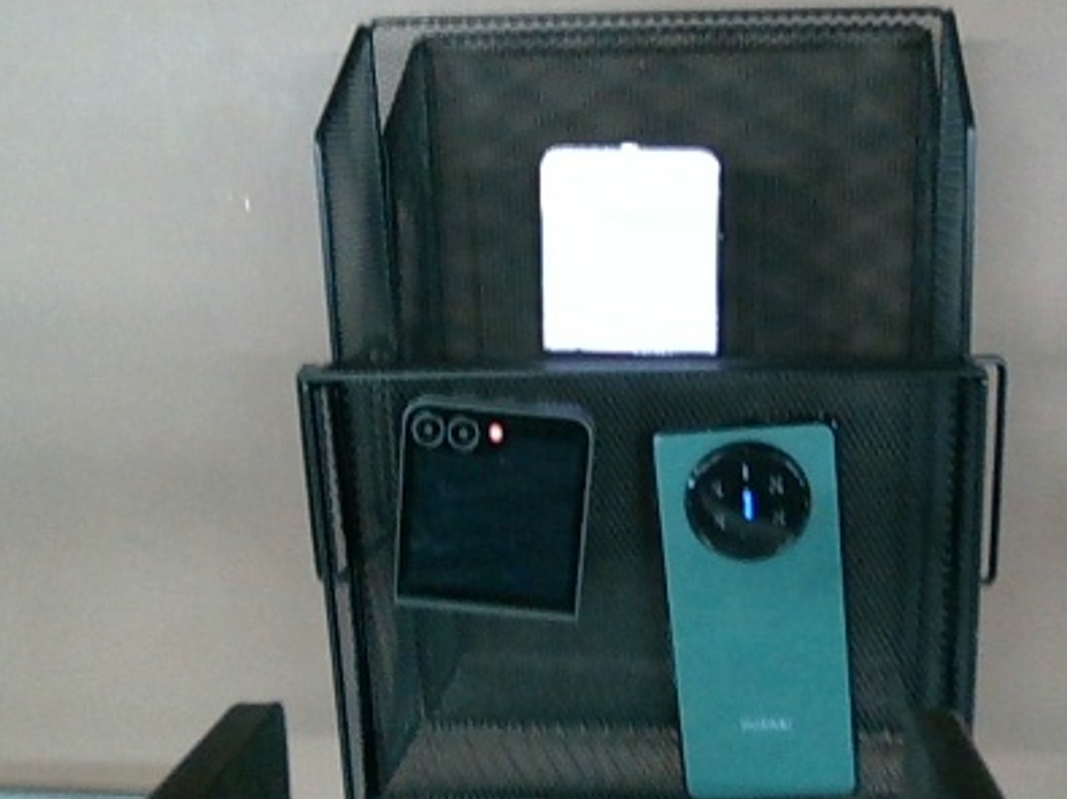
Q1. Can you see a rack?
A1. Yes

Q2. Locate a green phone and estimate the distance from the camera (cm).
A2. [757, 605], 40.2 centimeters

